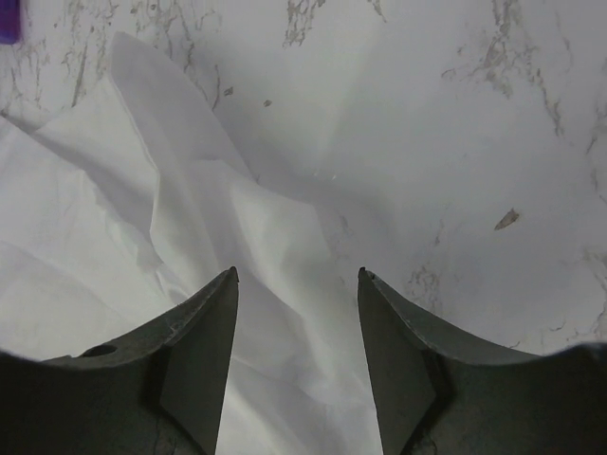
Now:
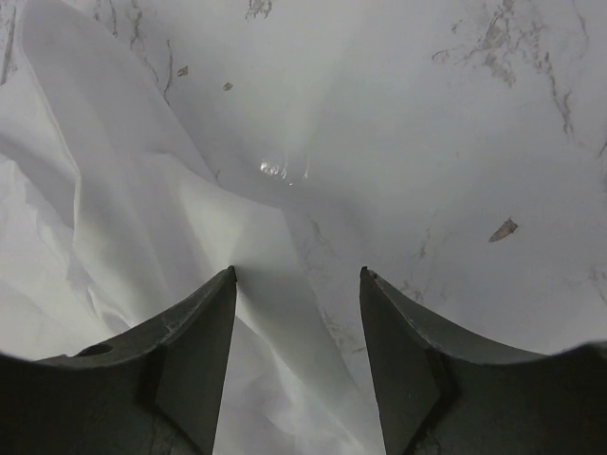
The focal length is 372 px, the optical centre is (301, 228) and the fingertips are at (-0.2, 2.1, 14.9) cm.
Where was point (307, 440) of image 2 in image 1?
[338, 408]
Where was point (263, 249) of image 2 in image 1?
[299, 239]
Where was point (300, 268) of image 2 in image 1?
[330, 257]
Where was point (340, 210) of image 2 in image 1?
[365, 206]
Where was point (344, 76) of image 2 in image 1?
[365, 92]
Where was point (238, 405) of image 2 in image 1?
[277, 376]
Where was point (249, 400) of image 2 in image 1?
[286, 373]
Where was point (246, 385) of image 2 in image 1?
[283, 360]
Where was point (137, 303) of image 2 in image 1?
[197, 280]
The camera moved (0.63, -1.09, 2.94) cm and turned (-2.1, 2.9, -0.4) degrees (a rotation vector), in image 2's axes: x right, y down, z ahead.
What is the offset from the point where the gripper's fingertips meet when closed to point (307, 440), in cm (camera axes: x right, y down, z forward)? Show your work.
Match in image 1: (338, 408)
Lens distortion: small
Corrected for the turn = (338, 408) rotated by (2.1, -2.9, 0.4) degrees = (317, 391)
Disparity in y = 391 - 440 = -49 px
Pixels from centre = 391 - 228 = 163 px
Depth = (focal length × move down - pixels from centre × move ahead) / disparity = (372 × (-1.09) - 163 × 2.94) / (-49) = (-405.48 - 479.22) / (-49) = -884.7 / (-49) = 18.1 cm
Right of the camera = (x - centre x) × depth / focal length = (307 - 301) × 18.1 / 372 = 0.3 cm
Down from the camera = (y - centre y) × depth / focal length = (440 - 228) × 18.1 / 372 = 10.3 cm
From the fingertips = (right, down, depth) - fingertips = (0.3, 10.3, 18.1) - (-0.2, 2.1, 14.9) = (0.5, 8.2, 3.2) cm
Between the fingers? no
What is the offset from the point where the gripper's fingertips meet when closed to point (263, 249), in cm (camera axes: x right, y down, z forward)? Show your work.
Match in image 1: (299, 239)
Lens distortion: small
Corrected for the turn = (299, 239) rotated by (2.1, -2.9, 0.4) degrees = (280, 225)
Disparity in y = 225 - 249 = -24 px
Pixels from centre = 225 - 228 = -3 px
Depth = (focal length × move down - pixels from centre × move ahead) / disparity = (372 × (-1.09) - (-3) × 2.94) / (-24) = (-405.48 - (-8.82)) / (-24) = -396.66 / (-24) = 16.5 cm
Right of the camera = (x - centre x) × depth / focal length = (263 - 301) × 16.5 / 372 = -1.7 cm
Down from the camera = (y - centre y) × depth / focal length = (249 - 228) × 16.5 / 372 = 0.9 cm
From the fingertips = (right, down, depth) - fingertips = (-1.7, 0.9, 16.5) - (-0.2, 2.1, 14.9) = (-1.5, -1.2, 1.6) cm
Between the fingers? no
